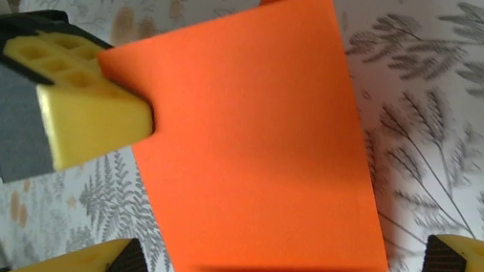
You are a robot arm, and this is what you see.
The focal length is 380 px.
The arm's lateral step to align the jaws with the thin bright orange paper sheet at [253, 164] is 0.4 inches left.
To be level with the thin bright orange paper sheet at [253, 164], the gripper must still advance 2.0 inches.
